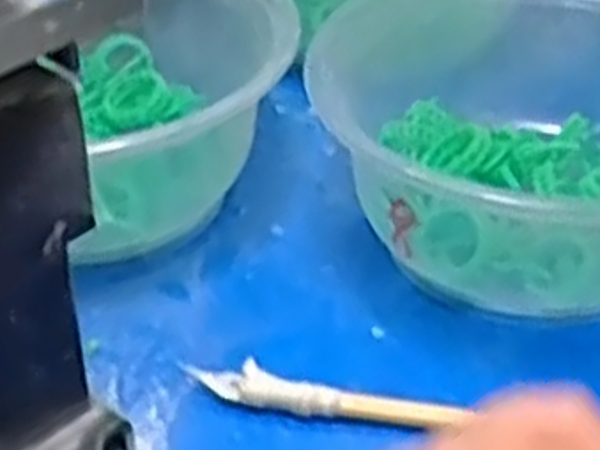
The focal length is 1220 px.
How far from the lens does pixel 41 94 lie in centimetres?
24.6

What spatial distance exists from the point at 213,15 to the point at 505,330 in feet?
0.47

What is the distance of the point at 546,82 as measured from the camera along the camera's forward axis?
1.384 ft

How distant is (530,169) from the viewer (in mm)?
364

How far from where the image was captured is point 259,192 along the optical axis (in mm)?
403

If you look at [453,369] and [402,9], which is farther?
[402,9]

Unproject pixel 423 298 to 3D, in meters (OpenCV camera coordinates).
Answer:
(0.037, 0.022, 0.362)

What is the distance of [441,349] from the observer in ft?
1.14

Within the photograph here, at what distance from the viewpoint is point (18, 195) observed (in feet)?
0.82

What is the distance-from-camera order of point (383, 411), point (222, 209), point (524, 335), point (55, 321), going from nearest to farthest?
1. point (55, 321)
2. point (383, 411)
3. point (524, 335)
4. point (222, 209)

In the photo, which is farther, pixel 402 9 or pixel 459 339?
pixel 402 9

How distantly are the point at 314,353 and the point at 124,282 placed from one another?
0.213ft

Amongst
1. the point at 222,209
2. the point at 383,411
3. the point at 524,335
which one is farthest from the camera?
the point at 222,209

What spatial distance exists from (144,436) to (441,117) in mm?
138

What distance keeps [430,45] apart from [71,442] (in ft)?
0.62

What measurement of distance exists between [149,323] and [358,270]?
66 mm

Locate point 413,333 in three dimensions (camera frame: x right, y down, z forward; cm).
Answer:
(3.3, 3.1, 35.2)

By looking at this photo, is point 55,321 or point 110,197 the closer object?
point 55,321

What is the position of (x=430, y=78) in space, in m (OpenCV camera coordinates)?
(0.044, -0.050, 0.419)

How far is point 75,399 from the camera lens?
0.30 m

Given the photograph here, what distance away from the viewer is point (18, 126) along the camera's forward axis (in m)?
0.24

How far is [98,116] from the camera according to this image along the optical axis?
1.309ft
